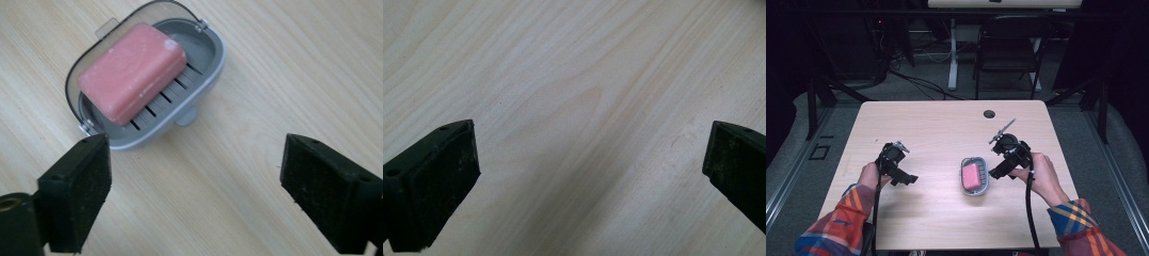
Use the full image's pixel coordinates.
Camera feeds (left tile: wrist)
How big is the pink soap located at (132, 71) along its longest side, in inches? Maybe 2.9 inches.
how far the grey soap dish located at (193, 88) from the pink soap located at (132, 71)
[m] Estimated: 0.047 metres.
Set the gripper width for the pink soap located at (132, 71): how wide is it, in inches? The pink soap located at (132, 71): about 2.0 inches.
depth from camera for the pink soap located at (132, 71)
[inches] About 6.9 inches.
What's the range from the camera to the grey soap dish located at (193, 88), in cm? Around 18.3 centimetres.
